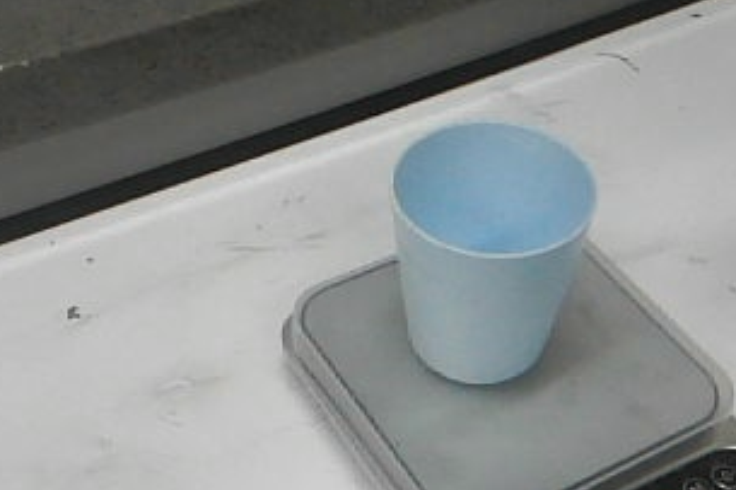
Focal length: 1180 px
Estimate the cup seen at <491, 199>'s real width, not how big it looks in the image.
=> 0.064 m
